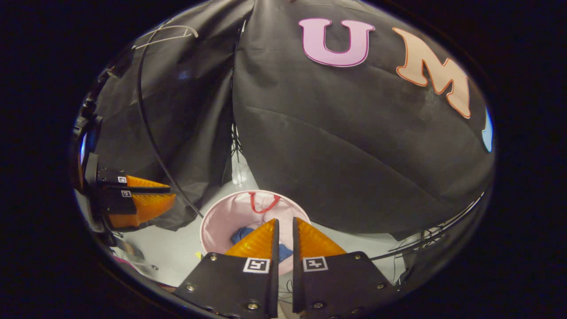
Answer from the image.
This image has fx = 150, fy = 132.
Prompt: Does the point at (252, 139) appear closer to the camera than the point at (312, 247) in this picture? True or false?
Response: False.

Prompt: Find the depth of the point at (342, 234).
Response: 28.6 in.

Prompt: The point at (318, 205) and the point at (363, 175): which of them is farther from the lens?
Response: The point at (318, 205).

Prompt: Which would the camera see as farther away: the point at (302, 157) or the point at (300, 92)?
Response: The point at (302, 157).

